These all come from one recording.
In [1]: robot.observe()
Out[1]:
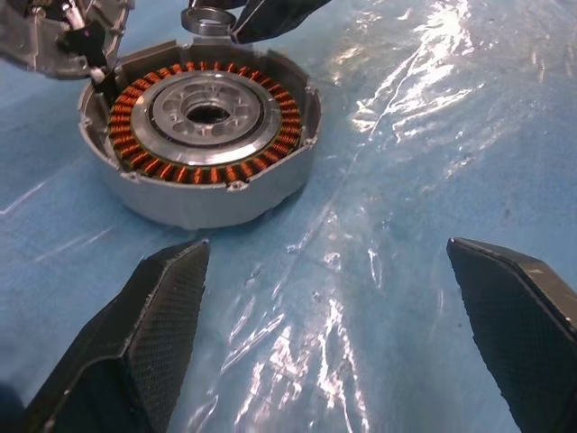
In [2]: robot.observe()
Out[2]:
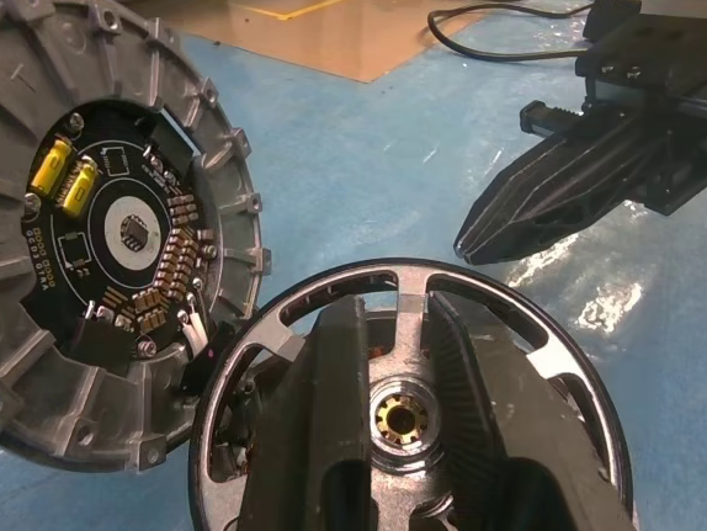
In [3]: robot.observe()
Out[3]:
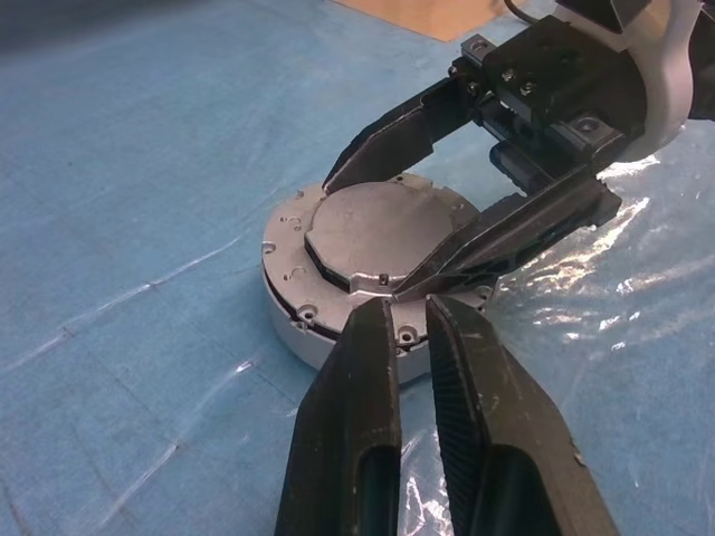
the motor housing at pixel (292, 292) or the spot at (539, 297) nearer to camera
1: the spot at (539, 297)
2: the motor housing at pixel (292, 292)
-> 2
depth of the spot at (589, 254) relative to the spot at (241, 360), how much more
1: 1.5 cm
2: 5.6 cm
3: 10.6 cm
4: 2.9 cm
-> 2
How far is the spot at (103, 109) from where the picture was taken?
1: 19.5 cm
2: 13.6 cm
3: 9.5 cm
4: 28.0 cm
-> 4
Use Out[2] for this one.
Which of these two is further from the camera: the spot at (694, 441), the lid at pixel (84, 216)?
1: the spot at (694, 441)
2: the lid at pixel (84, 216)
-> 1
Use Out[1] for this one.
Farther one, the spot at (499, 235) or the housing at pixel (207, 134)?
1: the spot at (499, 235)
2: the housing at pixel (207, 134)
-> 1
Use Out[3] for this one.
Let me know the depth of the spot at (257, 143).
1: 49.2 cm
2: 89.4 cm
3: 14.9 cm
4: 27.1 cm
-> 4
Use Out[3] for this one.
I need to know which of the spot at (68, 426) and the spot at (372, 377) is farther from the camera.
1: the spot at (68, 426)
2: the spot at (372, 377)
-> 1
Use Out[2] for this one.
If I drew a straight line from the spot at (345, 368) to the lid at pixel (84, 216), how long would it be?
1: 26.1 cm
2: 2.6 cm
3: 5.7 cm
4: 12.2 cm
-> 3
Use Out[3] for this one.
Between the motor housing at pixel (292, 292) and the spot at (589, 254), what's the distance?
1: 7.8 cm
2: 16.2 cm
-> 2
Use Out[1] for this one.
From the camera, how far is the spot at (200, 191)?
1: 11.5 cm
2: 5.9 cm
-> 1
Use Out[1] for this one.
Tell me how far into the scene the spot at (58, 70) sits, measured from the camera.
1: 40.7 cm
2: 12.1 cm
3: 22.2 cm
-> 2
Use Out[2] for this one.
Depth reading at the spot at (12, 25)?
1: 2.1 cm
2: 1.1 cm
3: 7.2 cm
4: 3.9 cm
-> 3
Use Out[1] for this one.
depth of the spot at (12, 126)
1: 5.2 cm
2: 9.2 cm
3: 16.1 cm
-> 3
